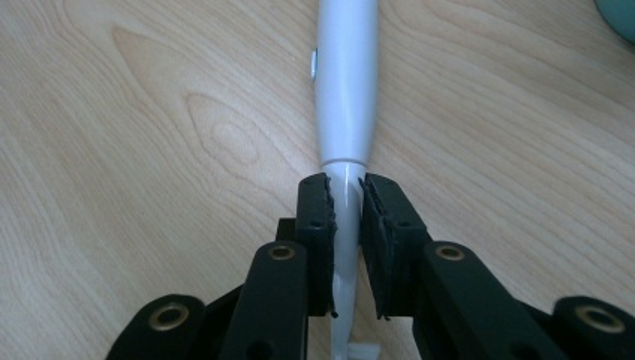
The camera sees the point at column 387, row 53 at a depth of 0.145 m.
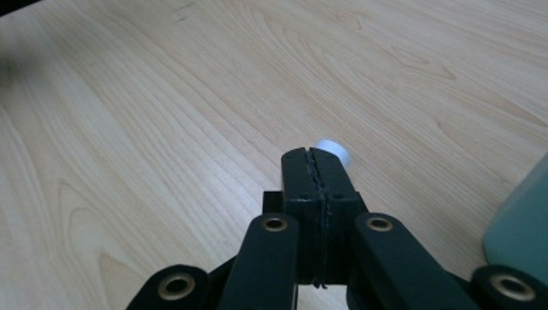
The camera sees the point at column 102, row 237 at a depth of 0.199 m.
